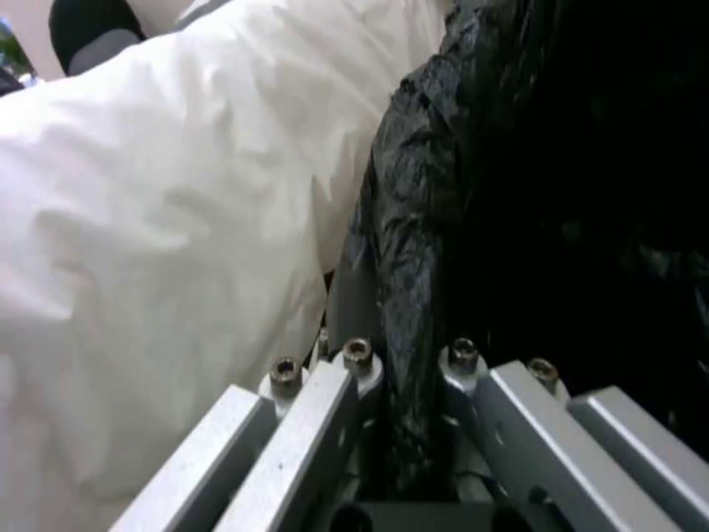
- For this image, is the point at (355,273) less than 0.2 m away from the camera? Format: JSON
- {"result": true}
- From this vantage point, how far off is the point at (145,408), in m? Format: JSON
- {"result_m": 0.247}
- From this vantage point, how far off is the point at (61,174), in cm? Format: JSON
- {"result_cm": 23.2}
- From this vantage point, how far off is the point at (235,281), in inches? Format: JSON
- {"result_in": 11.4}
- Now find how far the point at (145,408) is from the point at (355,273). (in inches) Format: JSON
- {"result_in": 8.1}
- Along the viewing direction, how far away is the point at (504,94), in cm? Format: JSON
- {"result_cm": 12.4}
